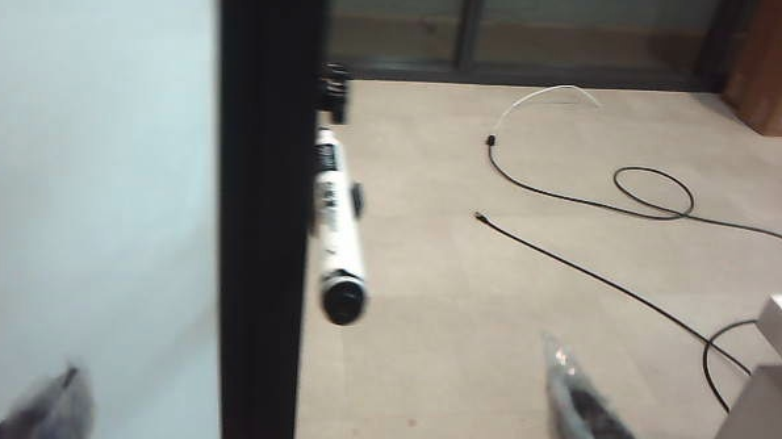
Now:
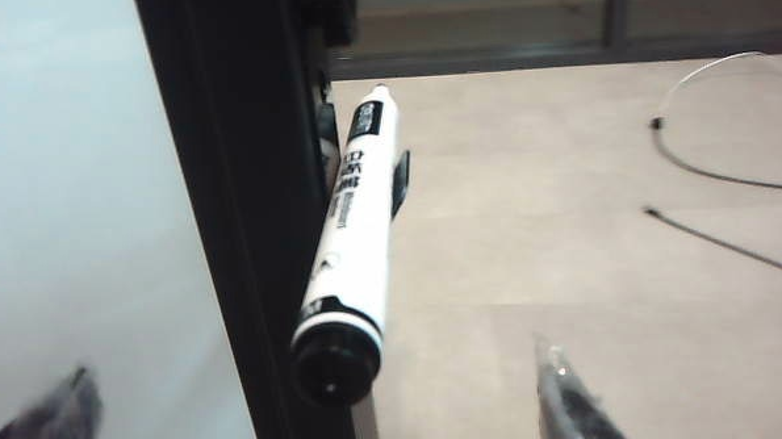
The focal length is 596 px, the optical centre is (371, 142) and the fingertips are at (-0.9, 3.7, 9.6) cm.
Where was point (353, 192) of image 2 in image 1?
[335, 209]
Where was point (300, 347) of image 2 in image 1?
[328, 294]
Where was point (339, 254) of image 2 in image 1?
[337, 246]
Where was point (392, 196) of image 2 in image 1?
[353, 211]
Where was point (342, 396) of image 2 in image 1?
[349, 320]
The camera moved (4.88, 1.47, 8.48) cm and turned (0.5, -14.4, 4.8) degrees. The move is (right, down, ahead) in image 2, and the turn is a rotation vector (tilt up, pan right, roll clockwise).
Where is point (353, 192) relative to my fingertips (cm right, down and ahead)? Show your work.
In image 1: (335, 209)
Lens distortion: small
Without the rotation = (335, 209) rotated by (-0.5, 14.4, -4.8) degrees = (492, 212)
Parallax in x = 492 − 353 = 139 px
Pixels from centre = 492 − 371 = 121 px
Depth = (focal length × move right − pixels from centre × move ahead) / parallax = (596 × 4.88 − 121 × 8.48) / 139 = (2908.48 − 1026.08) / 139 = 1882.4 / 139 = 13.5 cm
Right of the camera = (x − centre x) × depth / focal length = (353 − 371) × 13.5 / 596 = -0.4 cm
Down from the camera = (y − centre y) × depth / focal length = (192 − 142) × 13.5 / 596 = 1.1 cm
From the fingertips = (right, down, depth) − fingertips = (-0.4, 1.1, 13.5) − (-0.9, 3.7, 9.6) = (0.5, -2.6, 3.9) cm
Is that point where the fingertips would close? no
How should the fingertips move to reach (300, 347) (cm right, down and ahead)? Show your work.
In image 1: (328, 294)
Lens distortion: small
Without the rotation = (328, 294) rotated by (-0.5, 14.4, -4.8) degrees = (492, 299)
Parallax in x = 492 − 300 = 192 px
Pixels from centre = 492 − 371 = 121 px
Depth = (focal length × move right − pixels from centre × move ahead) / parallax = (596 × 4.88 − 121 × 8.48) / 192 = (2908.48 − 1026.08) / 192 = 1882.4 / 192 = 9.8 cm
Right of the camera = (x − centre x) × depth / focal length = (300 − 371) × 9.8 / 596 = -1.2 cm
Down from the camera = (y − centre y) × depth / focal length = (347 − 142) × 9.8 / 596 = 3.4 cm
From the fingertips = (right, down, depth) − fingertips = (-1.2, 3.4, 9.8) − (-0.9, 3.7, 9.6) = (-0.3, -0.3, 0.2) cm
Is that point where the fingertips would close? yes
